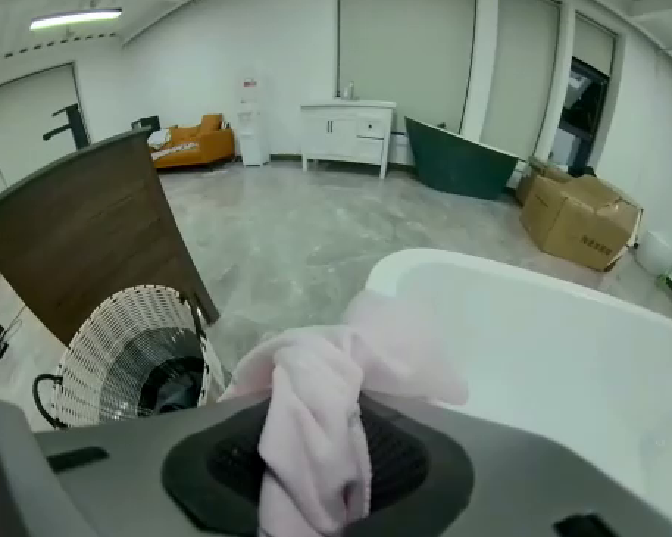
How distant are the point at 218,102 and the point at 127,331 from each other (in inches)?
149.20

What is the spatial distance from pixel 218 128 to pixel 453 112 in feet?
10.944

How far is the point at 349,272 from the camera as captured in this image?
115.5cm

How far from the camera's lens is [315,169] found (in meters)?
2.668

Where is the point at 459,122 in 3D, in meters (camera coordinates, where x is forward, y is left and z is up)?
(2.306, -1.521, 1.796)

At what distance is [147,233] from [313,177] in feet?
7.033

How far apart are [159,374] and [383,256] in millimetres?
1177

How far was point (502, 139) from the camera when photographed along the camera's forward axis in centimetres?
221.4

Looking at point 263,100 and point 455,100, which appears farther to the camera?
point 263,100

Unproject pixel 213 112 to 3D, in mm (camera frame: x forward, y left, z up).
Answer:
(2868, 1893, 2515)

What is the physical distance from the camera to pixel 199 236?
145.1cm

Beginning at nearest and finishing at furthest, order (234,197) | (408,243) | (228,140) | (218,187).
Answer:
(408,243), (234,197), (218,187), (228,140)

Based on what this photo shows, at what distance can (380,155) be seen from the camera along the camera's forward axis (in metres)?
2.304

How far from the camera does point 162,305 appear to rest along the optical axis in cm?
46.7

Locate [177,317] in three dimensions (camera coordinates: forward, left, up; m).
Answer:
(0.484, 0.407, -0.121)

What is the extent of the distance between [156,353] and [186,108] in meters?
4.292

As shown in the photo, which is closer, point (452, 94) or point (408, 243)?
point (408, 243)

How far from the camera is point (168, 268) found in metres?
0.608

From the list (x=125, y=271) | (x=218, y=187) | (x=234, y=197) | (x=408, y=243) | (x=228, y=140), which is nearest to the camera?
(x=125, y=271)

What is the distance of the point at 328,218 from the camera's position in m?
1.630

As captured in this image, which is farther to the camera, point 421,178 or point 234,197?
point 421,178

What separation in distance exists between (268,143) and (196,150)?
41.65 inches

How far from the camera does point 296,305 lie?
972mm
